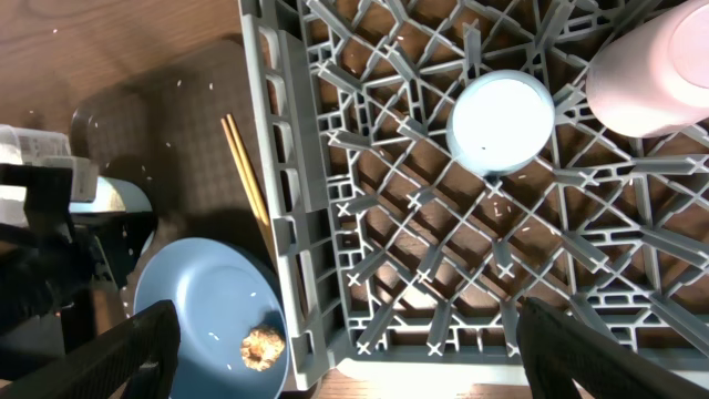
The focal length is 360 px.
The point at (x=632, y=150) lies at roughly 10.6in from the camera.
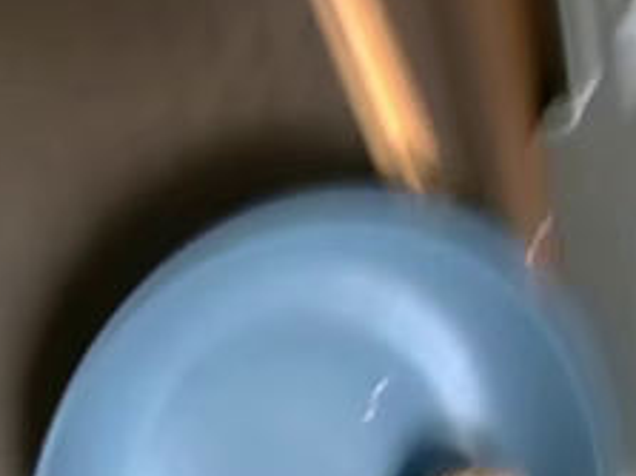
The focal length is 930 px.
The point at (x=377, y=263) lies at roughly 12.8in from the camera.
